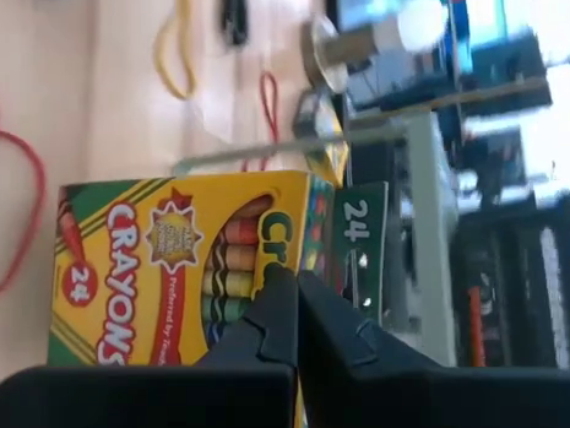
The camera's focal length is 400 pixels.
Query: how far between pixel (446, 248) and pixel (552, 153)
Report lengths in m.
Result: 2.948 m
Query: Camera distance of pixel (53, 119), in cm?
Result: 17.3 cm
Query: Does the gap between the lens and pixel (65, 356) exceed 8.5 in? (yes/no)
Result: No
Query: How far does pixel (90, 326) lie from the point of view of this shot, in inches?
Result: 4.9 in
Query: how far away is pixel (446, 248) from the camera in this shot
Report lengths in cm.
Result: 17.6 cm
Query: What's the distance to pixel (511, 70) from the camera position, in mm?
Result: 2792 mm
